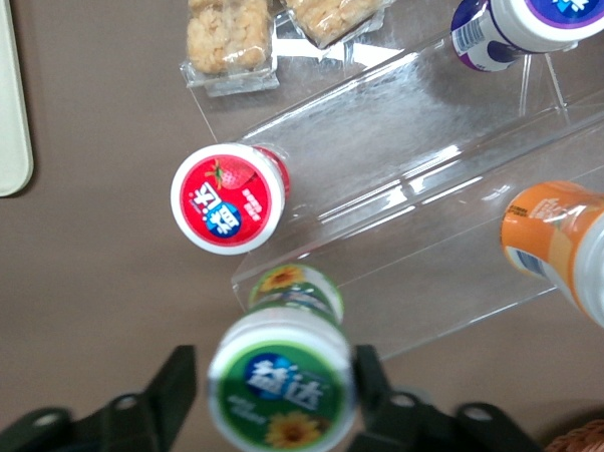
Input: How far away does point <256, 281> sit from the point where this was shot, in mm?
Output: 215 millimetres
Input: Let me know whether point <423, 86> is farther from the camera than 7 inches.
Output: yes
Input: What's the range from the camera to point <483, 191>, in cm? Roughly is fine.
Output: 20 centimetres
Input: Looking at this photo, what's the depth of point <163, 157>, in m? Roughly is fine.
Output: 0.36 metres
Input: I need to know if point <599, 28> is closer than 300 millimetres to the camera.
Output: yes
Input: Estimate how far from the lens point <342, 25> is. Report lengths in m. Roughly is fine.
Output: 0.28 metres
